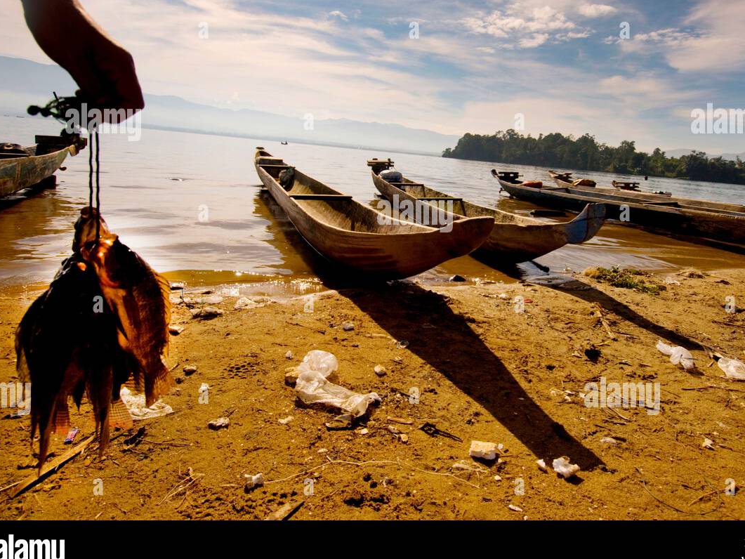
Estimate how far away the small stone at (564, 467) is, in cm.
262.1
